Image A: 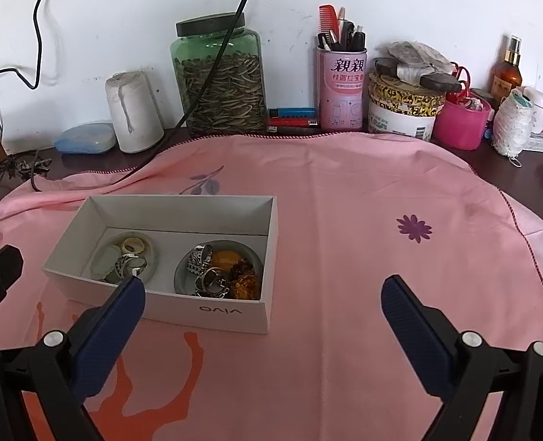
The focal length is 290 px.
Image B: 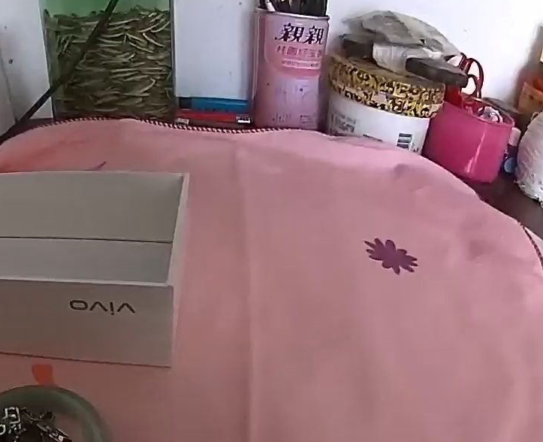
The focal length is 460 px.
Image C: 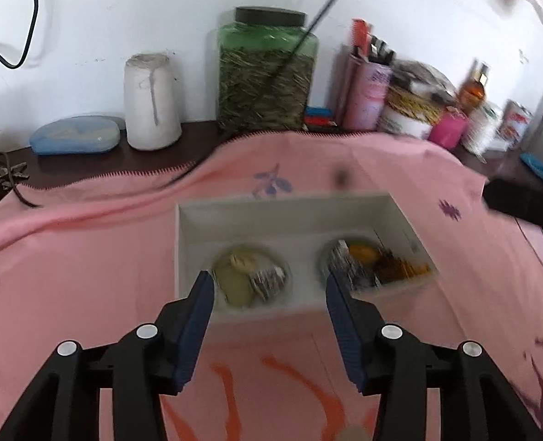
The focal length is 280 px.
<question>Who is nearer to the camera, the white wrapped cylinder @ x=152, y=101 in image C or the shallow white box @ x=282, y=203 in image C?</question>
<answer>The shallow white box</answer>
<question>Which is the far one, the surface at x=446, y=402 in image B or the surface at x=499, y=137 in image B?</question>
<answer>The surface at x=499, y=137 in image B</answer>
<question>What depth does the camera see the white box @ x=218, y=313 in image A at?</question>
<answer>17.3 cm</answer>
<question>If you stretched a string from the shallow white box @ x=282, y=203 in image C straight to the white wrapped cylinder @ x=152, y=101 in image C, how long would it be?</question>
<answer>19.9 cm</answer>
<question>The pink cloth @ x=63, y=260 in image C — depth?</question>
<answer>19.5 cm</answer>
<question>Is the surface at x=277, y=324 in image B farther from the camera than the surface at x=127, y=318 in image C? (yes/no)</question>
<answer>Yes</answer>
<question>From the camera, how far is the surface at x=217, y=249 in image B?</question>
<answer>26.3 cm</answer>
